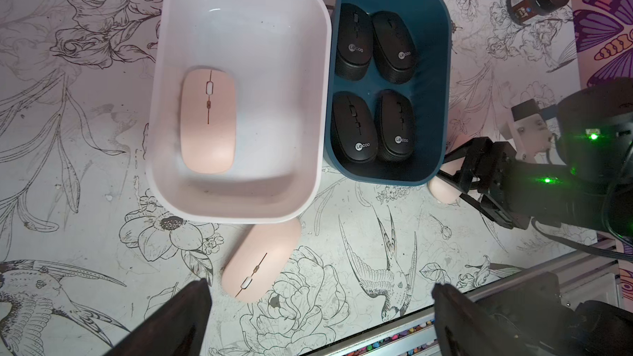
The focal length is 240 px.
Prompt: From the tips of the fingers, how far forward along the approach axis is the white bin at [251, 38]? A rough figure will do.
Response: 27 cm forward.

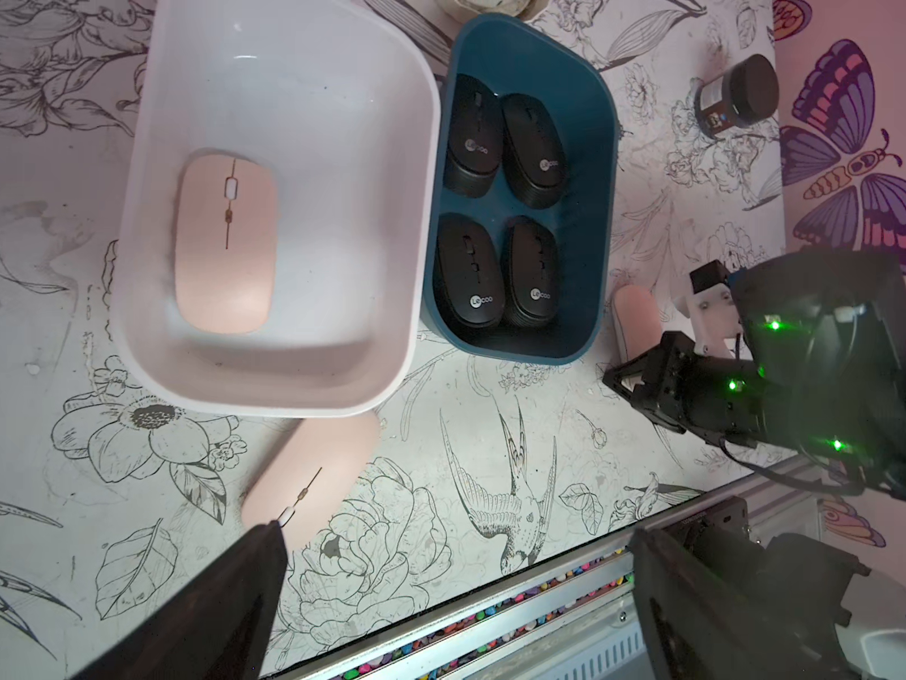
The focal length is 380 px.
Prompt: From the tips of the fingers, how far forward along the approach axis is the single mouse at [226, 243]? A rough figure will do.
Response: 19 cm forward.

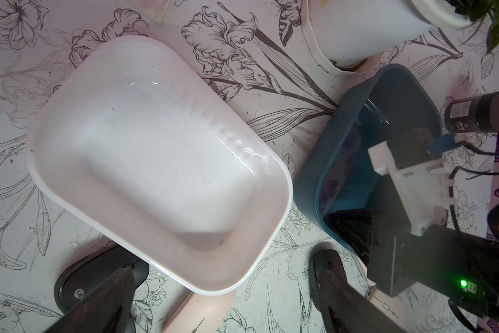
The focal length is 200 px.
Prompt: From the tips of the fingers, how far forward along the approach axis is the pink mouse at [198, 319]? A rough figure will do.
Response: 8 cm forward.

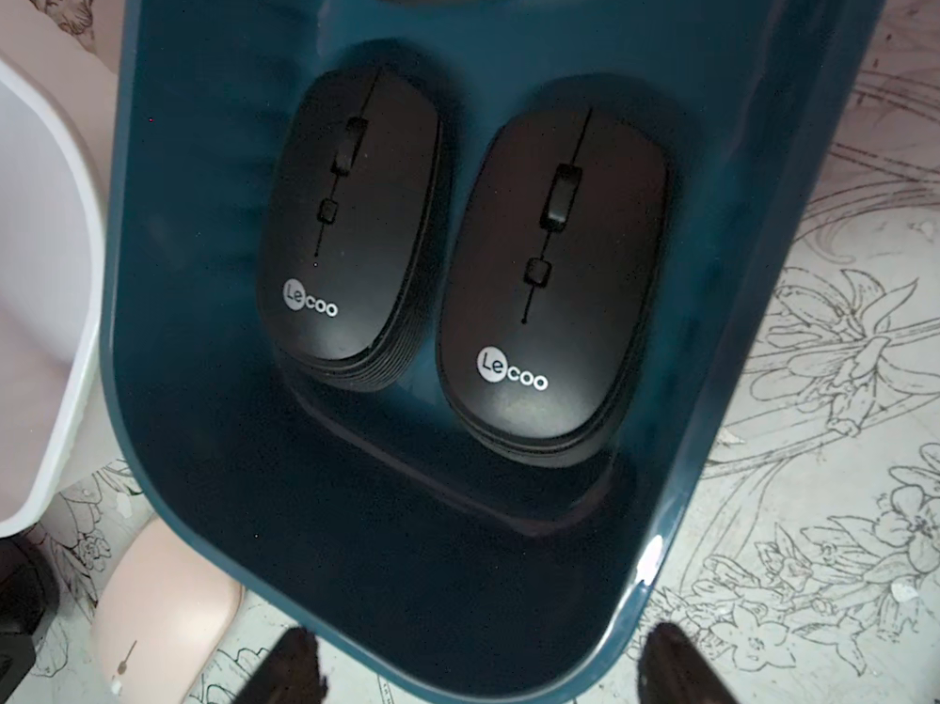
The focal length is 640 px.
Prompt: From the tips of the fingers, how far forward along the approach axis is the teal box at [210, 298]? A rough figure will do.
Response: 13 cm forward.

